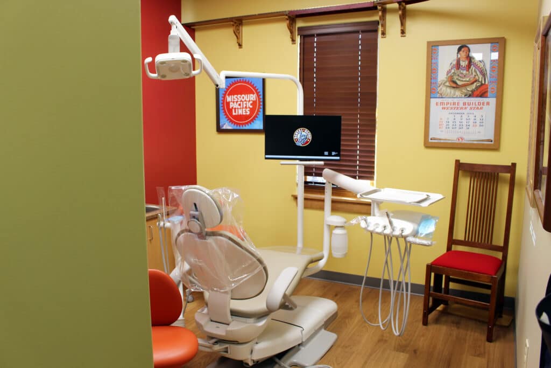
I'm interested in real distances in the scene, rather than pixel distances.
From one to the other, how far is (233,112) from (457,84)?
1.98 meters

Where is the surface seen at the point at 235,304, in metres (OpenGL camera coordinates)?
(-0.21, -0.64, -2.48)

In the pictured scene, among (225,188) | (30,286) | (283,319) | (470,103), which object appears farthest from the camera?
(470,103)

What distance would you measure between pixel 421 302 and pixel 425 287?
1.87ft

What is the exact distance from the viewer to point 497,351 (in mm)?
2910

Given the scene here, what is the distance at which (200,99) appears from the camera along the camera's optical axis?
4574mm

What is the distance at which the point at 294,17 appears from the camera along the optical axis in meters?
3.99

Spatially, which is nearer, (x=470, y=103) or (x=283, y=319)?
(x=283, y=319)

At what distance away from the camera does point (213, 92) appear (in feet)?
14.8

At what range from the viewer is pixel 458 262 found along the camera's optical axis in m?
3.16

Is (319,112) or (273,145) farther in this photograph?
(319,112)

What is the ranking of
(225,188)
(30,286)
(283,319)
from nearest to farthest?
(30,286) < (225,188) < (283,319)

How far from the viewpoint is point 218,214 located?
2.15 meters

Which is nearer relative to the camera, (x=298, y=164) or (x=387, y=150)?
(x=298, y=164)

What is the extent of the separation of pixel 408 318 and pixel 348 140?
4.90ft

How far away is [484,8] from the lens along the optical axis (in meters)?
3.36

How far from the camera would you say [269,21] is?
414 cm

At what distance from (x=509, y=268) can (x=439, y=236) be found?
1.74ft

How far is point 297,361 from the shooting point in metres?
2.75

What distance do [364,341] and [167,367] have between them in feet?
4.91

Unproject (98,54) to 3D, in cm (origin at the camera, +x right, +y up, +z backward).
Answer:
(-34, 25, -90)

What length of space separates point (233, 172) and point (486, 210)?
2242 millimetres

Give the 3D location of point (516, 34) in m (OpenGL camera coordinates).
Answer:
(1.68, 1.04, -3.29)
